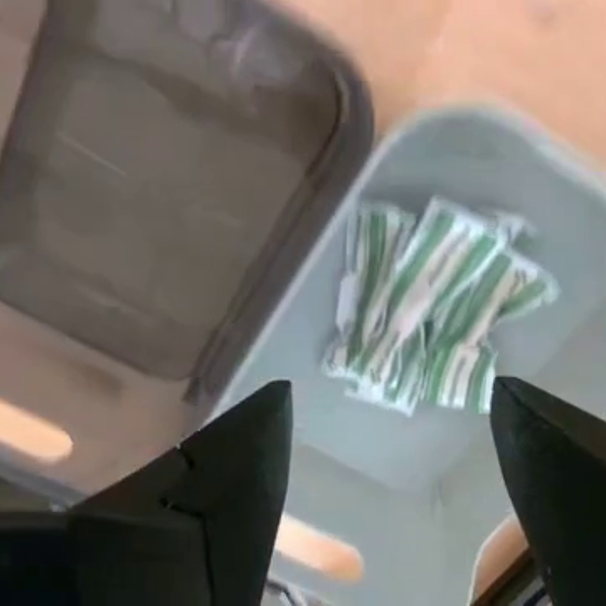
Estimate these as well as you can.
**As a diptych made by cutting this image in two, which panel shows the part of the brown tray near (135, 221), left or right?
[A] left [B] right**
[A] left

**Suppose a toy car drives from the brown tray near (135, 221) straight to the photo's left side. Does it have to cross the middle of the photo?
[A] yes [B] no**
[B] no

